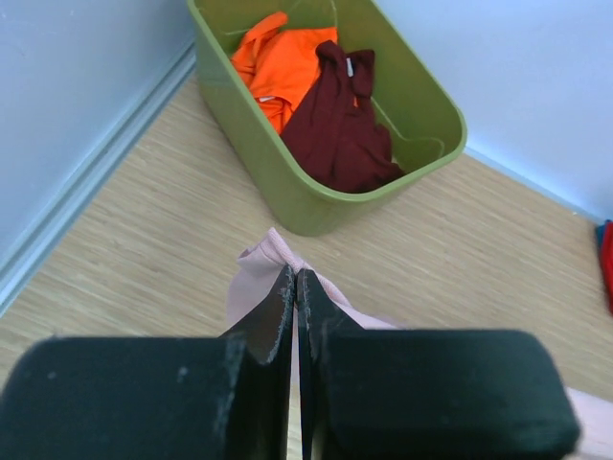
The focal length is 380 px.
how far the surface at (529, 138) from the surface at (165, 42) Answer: 654 millimeters
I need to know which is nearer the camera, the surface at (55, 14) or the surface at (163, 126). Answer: The surface at (55, 14)
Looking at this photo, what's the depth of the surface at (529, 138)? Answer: 685 millimeters
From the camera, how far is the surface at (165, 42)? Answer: 594 millimeters
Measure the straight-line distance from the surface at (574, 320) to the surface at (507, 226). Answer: 192 millimeters
